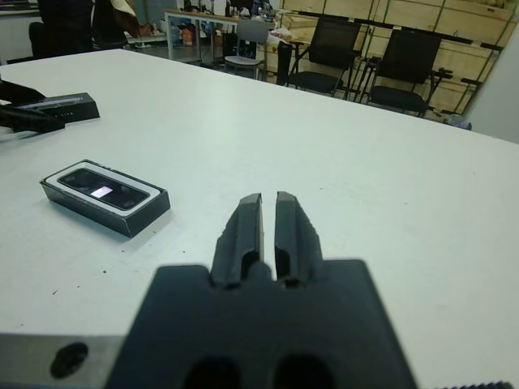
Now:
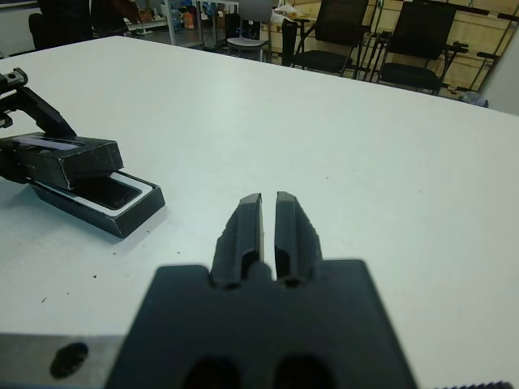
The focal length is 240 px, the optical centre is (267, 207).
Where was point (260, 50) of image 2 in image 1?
[256, 69]
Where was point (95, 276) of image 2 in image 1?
[105, 272]
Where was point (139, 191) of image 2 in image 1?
[148, 194]
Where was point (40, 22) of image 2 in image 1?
[40, 30]
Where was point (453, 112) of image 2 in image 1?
[436, 133]
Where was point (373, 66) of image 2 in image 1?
[363, 88]
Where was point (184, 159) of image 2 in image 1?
[187, 167]
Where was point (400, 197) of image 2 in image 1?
[387, 207]
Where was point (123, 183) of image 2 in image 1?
[132, 187]
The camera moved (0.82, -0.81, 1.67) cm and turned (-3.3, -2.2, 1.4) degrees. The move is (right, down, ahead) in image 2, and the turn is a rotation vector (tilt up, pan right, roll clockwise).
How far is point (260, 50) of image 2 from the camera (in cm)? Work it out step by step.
Match in image 1: (256, 69)
Lens distortion: small
Without the rotation = (256, 69) rotated by (3.3, 2.2, -1.4) degrees = (261, 50)
Parallax in x = 261 - 260 = 1 px, too small to triangulate
Depth ≈ 233.3 cm
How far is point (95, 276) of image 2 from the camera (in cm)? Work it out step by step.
Match in image 1: (105, 272)
Lens distortion: small
Without the rotation = (105, 272) rotated by (3.3, 2.2, -1.4) degrees = (122, 260)
Parallax in x = 122 - 95 = 27 px
Pixels from centre = 122 - 267 = -145 px
Depth = (focal length × move right - pixels from centre × move ahead) / parallax = (240 × 0.82 - (-145) × 1.67) / 27 = (196.8 - (-242.15)) / 27 = 438.95 / 27 = 16.3 cm
